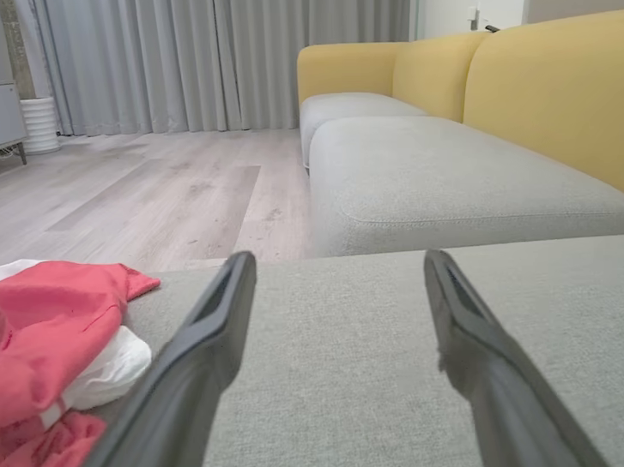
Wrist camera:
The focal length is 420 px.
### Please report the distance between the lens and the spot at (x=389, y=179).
Approximately 77 cm.

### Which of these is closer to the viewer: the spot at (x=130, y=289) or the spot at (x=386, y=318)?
That's the spot at (x=386, y=318).

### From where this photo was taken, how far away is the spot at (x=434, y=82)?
It's roughly 187 cm from the lens.

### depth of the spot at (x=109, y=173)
Approximately 236 cm.

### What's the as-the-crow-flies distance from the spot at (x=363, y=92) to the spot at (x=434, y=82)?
Roughly 93 cm.

